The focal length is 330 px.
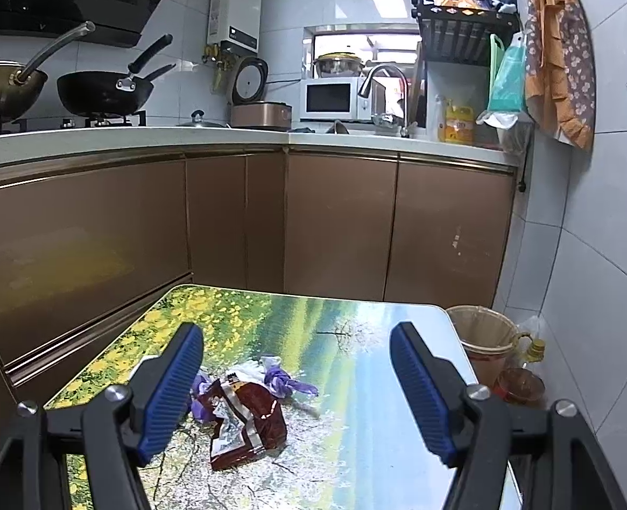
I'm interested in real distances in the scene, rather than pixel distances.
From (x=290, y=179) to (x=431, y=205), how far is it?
57.4cm

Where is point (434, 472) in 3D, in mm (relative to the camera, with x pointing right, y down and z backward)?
(134, 238, -288)

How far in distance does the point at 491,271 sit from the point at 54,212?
1.35 metres

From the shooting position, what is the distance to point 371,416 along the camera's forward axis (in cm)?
37.9

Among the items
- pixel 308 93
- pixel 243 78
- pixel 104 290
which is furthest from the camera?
pixel 308 93

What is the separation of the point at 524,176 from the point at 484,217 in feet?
0.77

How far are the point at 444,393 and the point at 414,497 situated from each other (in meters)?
0.29

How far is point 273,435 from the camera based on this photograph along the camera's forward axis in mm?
317

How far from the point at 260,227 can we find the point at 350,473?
0.99 meters

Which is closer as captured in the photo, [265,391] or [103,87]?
[265,391]

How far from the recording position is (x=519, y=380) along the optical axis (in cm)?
74.0

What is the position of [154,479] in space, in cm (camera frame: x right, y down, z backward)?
(-16.0, 23.6, -25.6)

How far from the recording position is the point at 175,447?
0.30m

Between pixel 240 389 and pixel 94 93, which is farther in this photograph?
pixel 94 93

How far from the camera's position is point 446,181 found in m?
1.12

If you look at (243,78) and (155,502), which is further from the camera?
(243,78)

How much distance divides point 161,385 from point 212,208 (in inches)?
34.90

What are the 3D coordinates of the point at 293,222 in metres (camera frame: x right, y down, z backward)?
(-0.083, -0.135, -1.379)

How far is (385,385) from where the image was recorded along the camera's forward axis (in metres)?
0.43

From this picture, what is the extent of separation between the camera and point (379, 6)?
1442 millimetres

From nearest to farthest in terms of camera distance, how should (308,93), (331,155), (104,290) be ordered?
(104,290) → (331,155) → (308,93)

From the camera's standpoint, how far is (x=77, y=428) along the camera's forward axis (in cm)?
6.0

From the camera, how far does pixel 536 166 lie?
0.83 m
